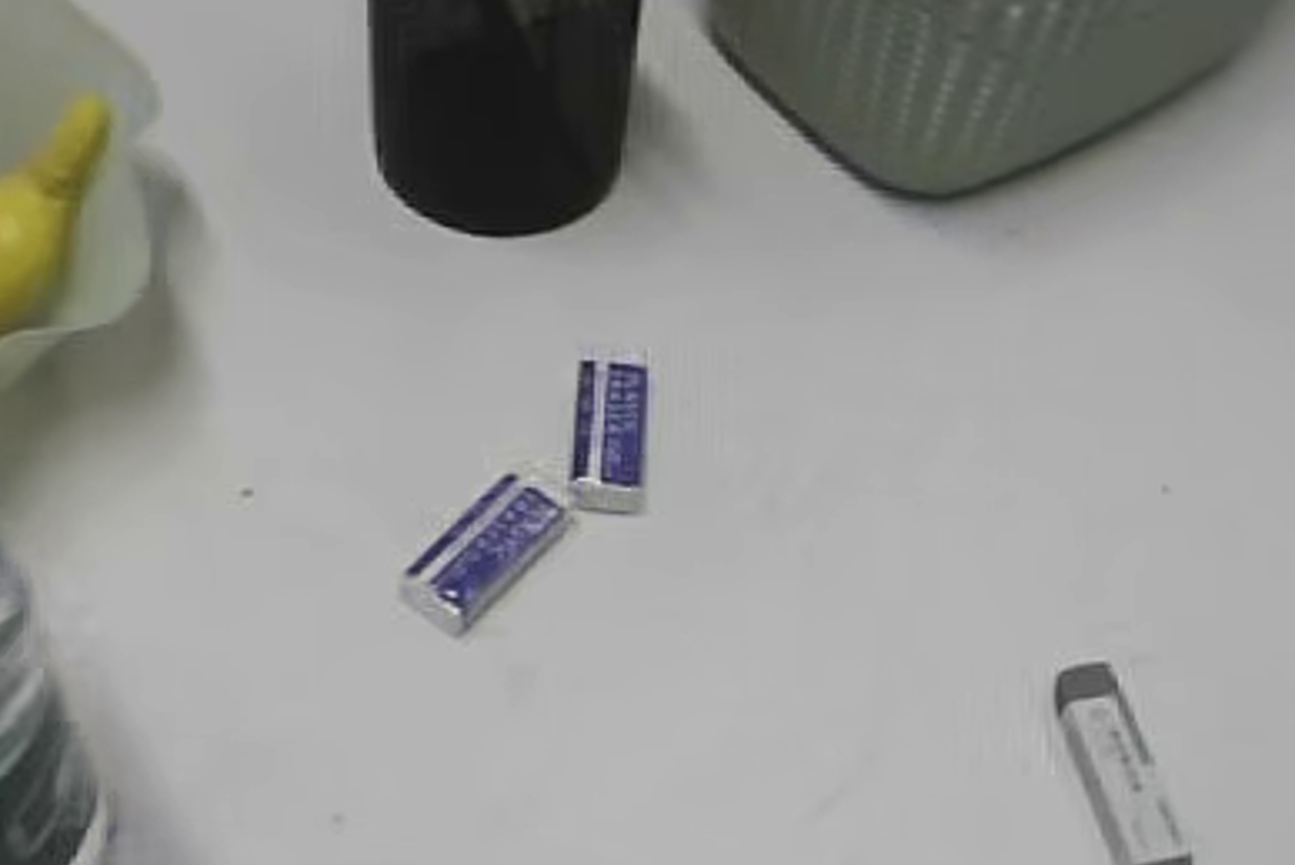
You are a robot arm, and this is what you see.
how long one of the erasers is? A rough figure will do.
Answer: approx. 5 cm
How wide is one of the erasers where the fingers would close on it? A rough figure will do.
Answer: approx. 2 cm
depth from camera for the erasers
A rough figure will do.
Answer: approx. 42 cm
